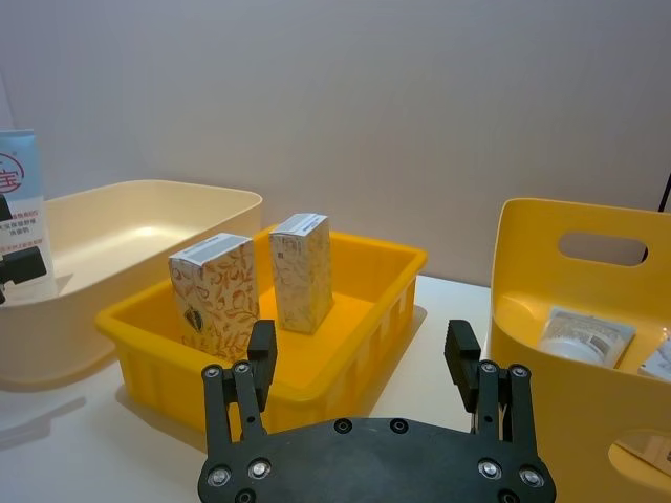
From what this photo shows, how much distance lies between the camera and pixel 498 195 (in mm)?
459

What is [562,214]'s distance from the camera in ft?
1.387

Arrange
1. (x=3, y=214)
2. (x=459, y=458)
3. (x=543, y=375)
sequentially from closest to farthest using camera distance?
(x=459, y=458) → (x=543, y=375) → (x=3, y=214)

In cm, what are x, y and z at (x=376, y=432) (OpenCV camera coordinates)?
(1.1, 5.1, 11.5)

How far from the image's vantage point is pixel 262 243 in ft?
1.453

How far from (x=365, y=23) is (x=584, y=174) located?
28.2cm

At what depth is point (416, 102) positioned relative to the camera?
45.5cm

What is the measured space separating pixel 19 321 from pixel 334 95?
0.379 meters

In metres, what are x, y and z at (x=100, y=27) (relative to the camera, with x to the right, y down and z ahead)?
(-0.338, -0.320, 0.582)

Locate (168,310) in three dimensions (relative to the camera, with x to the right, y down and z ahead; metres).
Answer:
(-0.138, 0.049, 0.336)

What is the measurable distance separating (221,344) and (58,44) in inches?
23.38

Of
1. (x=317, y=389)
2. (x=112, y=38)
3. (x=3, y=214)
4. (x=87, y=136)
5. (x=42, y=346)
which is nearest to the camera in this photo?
(x=317, y=389)

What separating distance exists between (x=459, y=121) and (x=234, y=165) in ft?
1.012

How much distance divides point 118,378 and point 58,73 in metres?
0.562

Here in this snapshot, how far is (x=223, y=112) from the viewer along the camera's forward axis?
55.5cm

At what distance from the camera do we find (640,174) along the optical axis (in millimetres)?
402

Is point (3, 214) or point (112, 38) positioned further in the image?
point (112, 38)

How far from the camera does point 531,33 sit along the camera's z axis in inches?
15.56

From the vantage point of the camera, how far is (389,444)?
111 mm

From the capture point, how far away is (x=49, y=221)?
0.520m

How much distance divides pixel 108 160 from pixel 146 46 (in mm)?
206

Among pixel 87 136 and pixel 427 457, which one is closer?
pixel 427 457

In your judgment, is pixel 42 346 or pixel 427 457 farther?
pixel 42 346
